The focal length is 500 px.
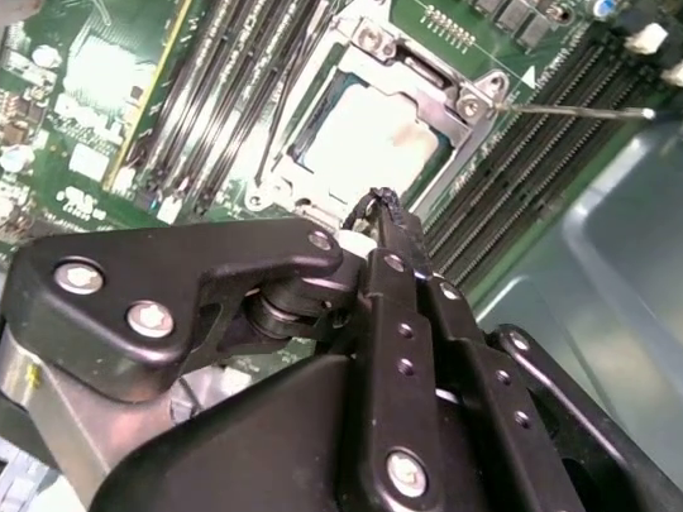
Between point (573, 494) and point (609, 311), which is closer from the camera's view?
point (573, 494)

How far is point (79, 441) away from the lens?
67 mm

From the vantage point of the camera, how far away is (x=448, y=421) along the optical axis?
90 mm

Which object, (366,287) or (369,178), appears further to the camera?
(369,178)

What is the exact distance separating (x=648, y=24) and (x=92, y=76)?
0.20m

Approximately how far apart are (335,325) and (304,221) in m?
0.03

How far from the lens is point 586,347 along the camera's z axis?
183 mm

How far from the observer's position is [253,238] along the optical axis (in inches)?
4.13

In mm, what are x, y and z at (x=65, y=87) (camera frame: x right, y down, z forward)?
(-107, -65, 196)

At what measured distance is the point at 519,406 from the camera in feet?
0.29

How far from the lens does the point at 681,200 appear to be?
0.18 meters

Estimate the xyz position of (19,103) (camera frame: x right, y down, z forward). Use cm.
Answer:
(-12.6, -6.0, 19.8)

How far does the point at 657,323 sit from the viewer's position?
0.16 m

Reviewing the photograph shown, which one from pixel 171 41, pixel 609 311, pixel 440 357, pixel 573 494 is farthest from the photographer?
pixel 609 311

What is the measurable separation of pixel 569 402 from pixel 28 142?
0.22 metres

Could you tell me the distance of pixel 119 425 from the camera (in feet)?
0.23

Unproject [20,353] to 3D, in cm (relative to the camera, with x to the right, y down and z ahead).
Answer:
(-4.7, 1.4, 7.3)

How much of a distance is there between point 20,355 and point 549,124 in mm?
198

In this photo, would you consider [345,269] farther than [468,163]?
No

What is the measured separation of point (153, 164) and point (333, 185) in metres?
0.07

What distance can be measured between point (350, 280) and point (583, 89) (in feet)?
0.46

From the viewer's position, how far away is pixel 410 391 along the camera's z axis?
0.08 m

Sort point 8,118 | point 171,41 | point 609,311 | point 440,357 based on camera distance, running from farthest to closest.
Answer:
point 8,118, point 609,311, point 171,41, point 440,357
